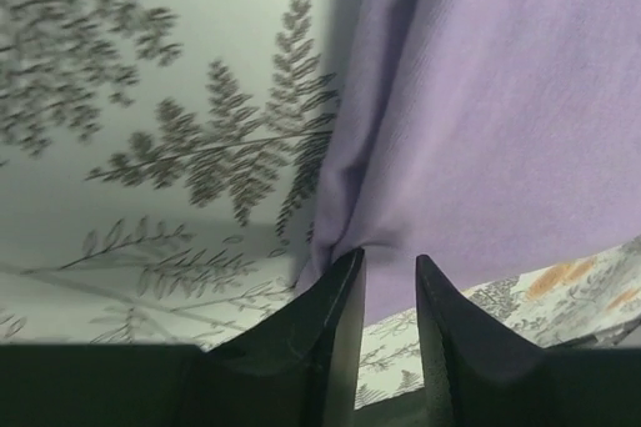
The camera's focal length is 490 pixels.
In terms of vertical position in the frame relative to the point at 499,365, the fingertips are further up.
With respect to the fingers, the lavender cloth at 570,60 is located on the right.
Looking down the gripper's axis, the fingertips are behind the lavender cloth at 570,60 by 2.0 cm.
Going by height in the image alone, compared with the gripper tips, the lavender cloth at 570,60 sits higher.
